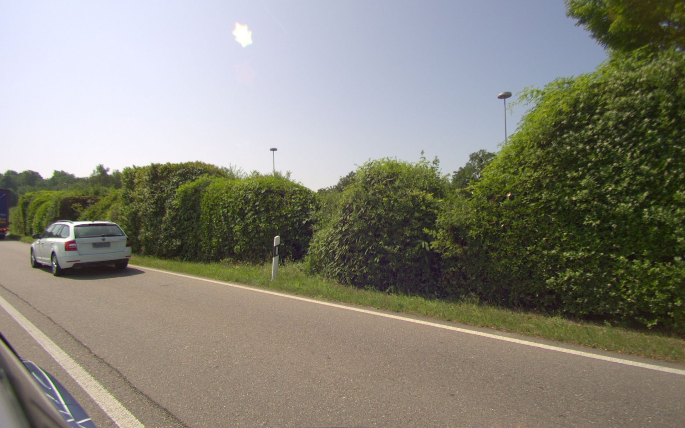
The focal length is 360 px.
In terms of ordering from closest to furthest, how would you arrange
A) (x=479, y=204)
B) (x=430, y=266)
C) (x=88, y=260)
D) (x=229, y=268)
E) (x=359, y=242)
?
(x=479, y=204)
(x=430, y=266)
(x=359, y=242)
(x=88, y=260)
(x=229, y=268)

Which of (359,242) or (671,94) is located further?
(359,242)

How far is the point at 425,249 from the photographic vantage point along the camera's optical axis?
20.4 ft

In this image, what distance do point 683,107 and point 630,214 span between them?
1.26 metres

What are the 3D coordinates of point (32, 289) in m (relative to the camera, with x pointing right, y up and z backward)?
(-6.67, -1.63, -7.80)

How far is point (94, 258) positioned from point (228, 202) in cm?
362

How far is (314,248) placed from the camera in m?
9.30

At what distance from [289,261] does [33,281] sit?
633 centimetres

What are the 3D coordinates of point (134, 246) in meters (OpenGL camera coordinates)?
(-5.44, -0.89, -9.57)

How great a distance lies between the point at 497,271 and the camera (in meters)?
5.38

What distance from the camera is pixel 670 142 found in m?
4.07

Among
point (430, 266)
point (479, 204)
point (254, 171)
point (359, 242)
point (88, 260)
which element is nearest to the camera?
point (479, 204)

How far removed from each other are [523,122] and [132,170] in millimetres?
14132

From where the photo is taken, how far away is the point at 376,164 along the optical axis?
25.1 feet

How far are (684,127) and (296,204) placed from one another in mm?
7689

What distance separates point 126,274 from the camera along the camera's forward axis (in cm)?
971

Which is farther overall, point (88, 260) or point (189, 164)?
point (189, 164)

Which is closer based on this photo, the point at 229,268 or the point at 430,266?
the point at 430,266

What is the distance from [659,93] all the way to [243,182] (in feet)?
31.0

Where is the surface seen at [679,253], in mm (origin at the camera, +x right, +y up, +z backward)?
(3857, -447, -4006)

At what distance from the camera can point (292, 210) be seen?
968cm

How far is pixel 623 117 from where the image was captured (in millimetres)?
4286

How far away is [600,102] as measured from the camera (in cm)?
456
